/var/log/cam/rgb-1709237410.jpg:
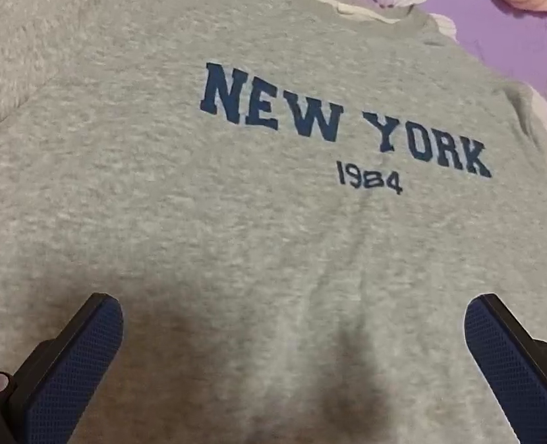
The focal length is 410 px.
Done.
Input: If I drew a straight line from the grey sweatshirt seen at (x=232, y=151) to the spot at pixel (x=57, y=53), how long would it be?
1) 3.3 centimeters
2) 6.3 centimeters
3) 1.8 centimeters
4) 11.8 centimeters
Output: 4
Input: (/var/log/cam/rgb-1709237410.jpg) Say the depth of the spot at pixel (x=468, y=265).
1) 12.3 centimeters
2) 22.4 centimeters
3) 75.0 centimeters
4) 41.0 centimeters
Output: 2
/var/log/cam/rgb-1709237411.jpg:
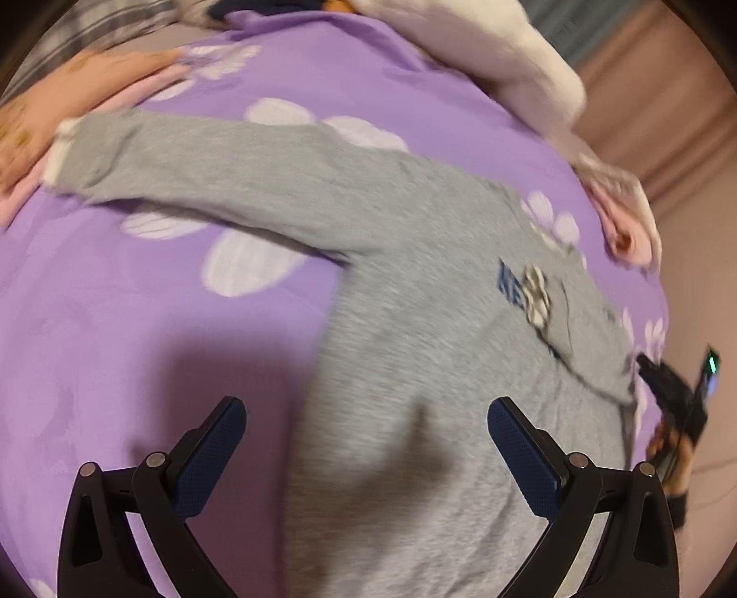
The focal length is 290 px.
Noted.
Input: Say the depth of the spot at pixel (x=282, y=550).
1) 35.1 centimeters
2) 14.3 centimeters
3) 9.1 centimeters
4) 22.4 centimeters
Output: 3
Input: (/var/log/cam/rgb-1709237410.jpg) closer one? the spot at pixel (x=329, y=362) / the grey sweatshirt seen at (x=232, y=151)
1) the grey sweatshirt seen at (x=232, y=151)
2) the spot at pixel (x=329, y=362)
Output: 2
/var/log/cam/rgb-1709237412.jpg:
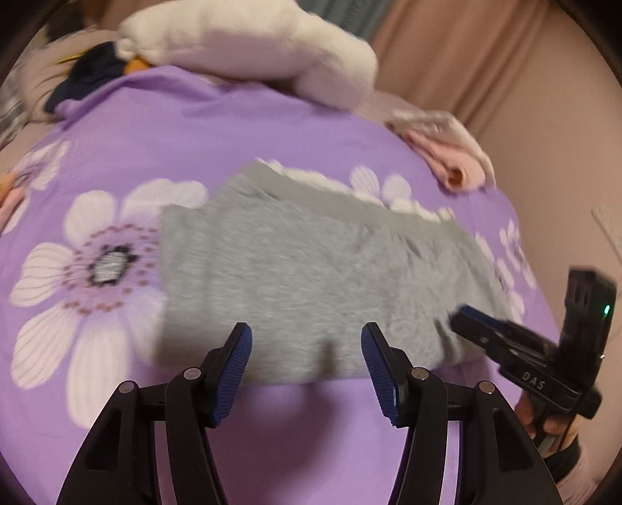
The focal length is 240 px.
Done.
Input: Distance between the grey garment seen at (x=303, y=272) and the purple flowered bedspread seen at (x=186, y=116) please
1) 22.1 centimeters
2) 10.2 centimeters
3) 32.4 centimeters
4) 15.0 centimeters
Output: 3
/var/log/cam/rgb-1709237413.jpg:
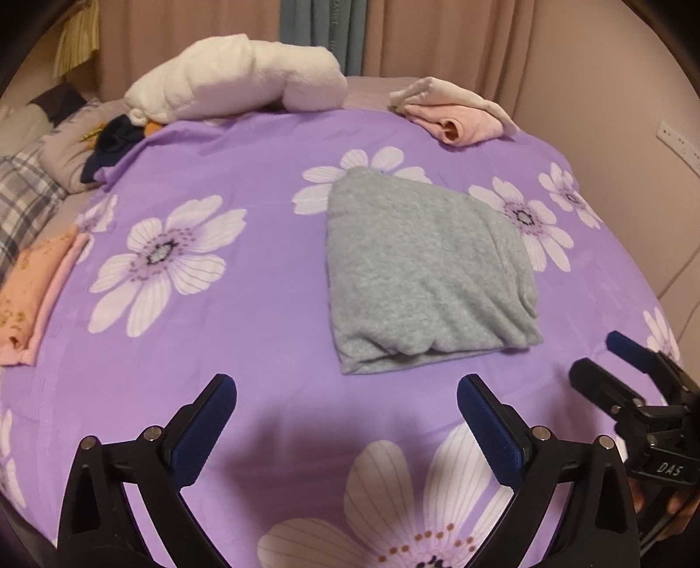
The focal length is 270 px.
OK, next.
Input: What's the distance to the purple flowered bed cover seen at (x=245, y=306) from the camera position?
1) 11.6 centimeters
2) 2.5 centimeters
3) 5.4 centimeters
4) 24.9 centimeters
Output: 4
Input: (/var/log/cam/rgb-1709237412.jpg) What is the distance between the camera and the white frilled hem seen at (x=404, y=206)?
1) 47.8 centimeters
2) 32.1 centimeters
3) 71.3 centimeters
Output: 2
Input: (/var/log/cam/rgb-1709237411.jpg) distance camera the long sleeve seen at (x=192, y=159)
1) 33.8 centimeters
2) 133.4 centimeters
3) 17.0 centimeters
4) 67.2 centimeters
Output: 3
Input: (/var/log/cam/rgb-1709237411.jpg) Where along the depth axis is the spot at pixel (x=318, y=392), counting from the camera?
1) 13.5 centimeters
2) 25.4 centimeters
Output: 1
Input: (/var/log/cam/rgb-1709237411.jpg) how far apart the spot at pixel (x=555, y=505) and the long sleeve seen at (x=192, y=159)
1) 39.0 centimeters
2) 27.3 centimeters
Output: 2
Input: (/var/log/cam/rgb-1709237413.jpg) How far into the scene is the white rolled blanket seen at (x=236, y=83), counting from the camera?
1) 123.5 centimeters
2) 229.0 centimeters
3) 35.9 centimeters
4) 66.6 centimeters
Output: 3
